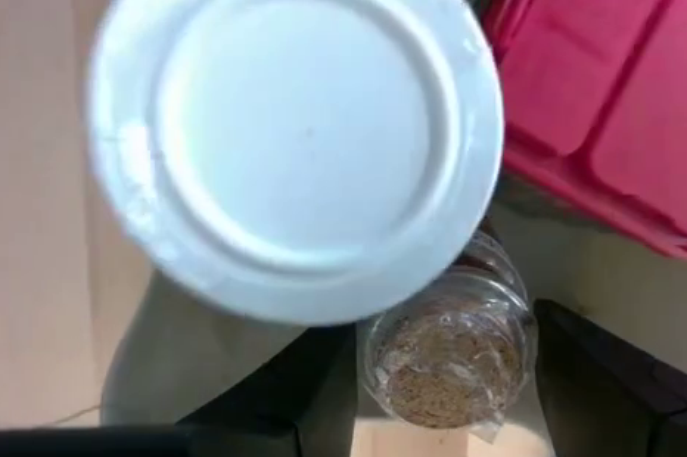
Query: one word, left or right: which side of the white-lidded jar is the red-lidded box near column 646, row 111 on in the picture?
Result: right
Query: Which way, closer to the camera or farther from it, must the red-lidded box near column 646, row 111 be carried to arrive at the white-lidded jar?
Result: closer
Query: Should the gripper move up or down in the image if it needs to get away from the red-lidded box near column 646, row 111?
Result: down
